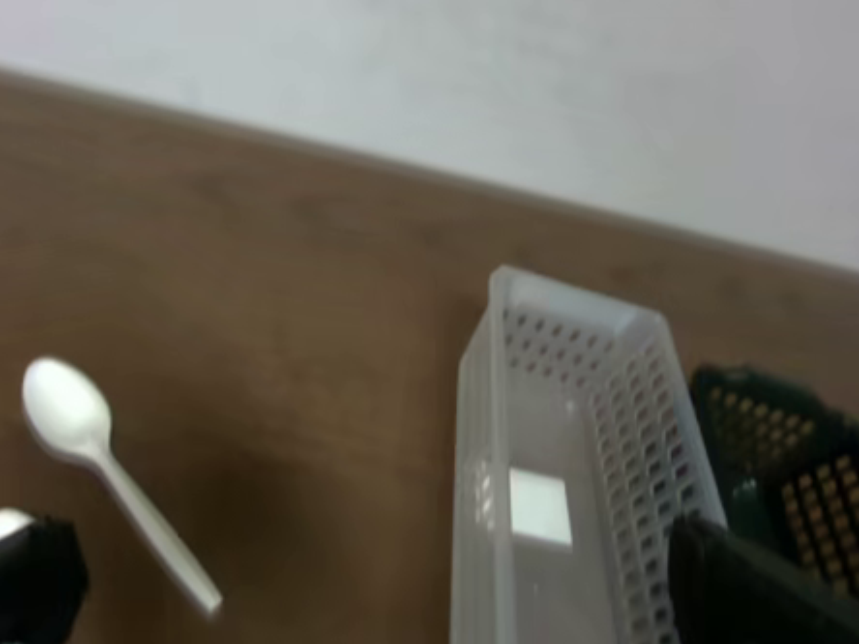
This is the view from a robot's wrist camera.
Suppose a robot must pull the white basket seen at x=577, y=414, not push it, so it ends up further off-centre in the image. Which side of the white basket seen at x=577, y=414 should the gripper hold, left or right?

right

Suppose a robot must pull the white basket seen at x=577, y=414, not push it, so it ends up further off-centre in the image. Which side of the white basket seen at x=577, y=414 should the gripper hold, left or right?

right

